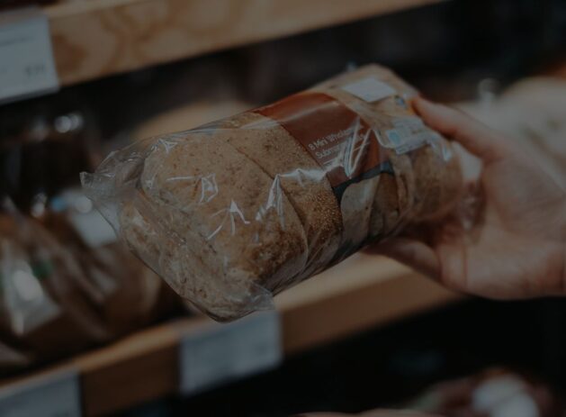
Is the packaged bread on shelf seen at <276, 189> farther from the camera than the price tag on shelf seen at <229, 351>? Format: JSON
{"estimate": false}
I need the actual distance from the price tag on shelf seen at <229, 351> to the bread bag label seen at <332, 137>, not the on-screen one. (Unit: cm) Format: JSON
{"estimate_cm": 30.5}
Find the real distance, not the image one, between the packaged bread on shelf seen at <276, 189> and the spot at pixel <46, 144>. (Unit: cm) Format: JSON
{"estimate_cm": 32.6}
